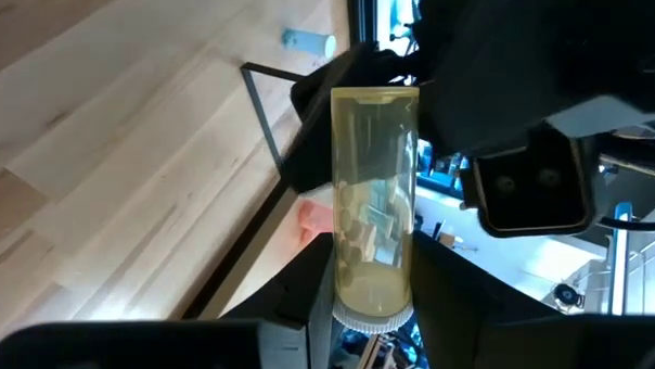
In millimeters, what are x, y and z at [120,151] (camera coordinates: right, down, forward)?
(-169, -27, 291)

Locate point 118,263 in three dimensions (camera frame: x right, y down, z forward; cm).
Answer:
(-19.2, 7.2, 32.7)

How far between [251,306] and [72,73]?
255 millimetres

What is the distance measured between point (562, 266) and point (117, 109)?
4.607 m

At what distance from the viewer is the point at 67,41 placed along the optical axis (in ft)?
0.758

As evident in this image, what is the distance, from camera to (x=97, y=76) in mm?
255

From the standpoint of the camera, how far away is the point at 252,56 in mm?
397

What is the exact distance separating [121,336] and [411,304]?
81mm

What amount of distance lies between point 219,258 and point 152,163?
192mm

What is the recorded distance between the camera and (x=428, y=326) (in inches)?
3.23

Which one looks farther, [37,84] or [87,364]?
[37,84]

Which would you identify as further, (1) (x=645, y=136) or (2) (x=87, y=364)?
(1) (x=645, y=136)

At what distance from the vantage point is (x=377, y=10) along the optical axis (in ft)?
2.077

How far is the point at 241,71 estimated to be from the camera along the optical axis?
388 millimetres

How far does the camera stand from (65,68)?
0.235m

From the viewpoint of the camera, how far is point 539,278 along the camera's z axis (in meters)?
3.990

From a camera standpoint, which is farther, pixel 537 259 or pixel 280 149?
pixel 537 259

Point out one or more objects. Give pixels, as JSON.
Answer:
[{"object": "yellow bottle", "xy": [373, 196]}]
